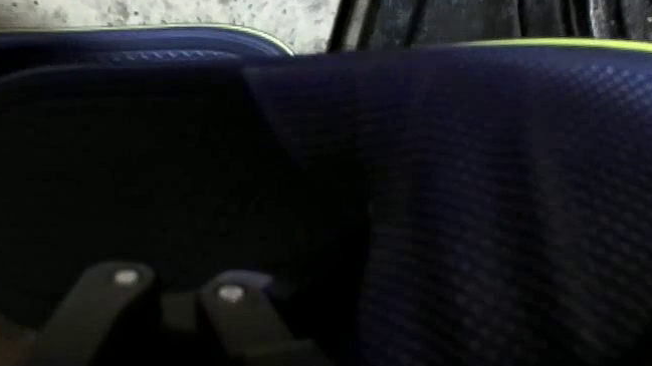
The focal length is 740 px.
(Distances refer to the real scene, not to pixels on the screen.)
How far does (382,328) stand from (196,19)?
8.94 inches

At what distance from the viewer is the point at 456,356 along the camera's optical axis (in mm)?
140

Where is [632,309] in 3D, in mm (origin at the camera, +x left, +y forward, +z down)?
(-52, 138, 22)

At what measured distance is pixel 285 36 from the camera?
1.120ft

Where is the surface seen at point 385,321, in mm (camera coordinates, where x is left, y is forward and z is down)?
(-11, 144, 26)

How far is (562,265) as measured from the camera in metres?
0.14

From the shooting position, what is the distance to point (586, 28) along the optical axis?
30.4cm

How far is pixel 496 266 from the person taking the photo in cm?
14.6

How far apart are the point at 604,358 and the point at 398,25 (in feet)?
0.60

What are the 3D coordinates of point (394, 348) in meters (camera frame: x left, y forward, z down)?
(-0.012, 0.142, 0.031)

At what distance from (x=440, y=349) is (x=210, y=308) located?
0.150 feet

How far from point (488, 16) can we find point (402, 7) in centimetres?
3.8

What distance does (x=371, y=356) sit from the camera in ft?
0.46

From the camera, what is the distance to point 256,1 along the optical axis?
33.4cm

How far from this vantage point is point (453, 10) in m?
0.30

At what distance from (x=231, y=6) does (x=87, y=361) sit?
0.832 feet

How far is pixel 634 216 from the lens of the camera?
145mm
